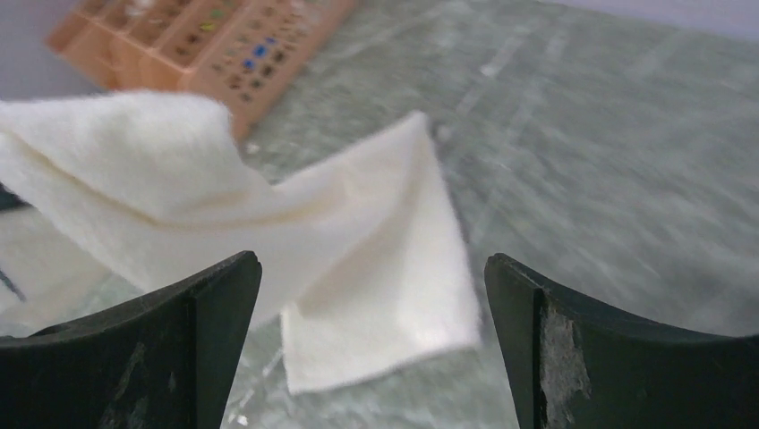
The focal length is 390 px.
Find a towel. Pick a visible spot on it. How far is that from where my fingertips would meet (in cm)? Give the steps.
Where the fingertips would meet: at (371, 261), depth ≈ 14.9 cm
Towel: at (122, 163), depth ≈ 15.3 cm
Ahead = object depth − fingertip depth = 15.3 − 14.9 = 0.4 cm
Right of the fingertips ≈ -9.9 cm
Down from the fingertips ≈ -3.8 cm
Total distance = √(ahead² + right² + down²) = √(0.4² + (-9.9)² + (-3.8)²) = 10.6 cm
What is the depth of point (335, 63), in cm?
42.7
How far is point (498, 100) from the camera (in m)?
0.334
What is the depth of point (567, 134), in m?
0.300
